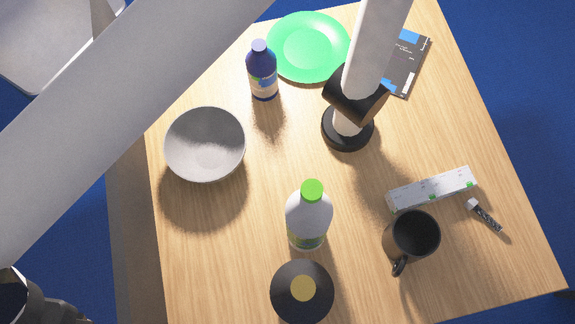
Distance of the bowl located at x=205, y=144 from the lens in centimetres?
~88.5 centimetres
How far is point x=4, y=98 from where the picture was taken in centimetres?
~178.2 centimetres
how far apart the mug located at x=411, y=238 and the plate located at x=308, y=45
Measure in centimetres.
~49.1 centimetres
distance camera the plate located at x=308, y=45
Measure in centimetres.
~96.9 centimetres
